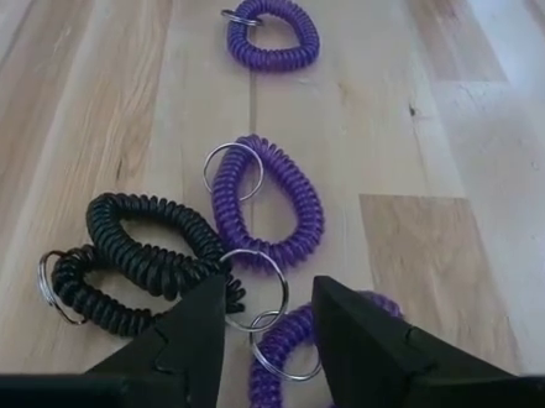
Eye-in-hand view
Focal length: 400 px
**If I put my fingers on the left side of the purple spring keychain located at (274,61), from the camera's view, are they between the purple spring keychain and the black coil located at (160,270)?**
yes

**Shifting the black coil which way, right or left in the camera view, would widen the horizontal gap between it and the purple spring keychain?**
left

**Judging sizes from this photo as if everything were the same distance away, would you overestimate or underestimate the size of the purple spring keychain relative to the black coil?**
underestimate

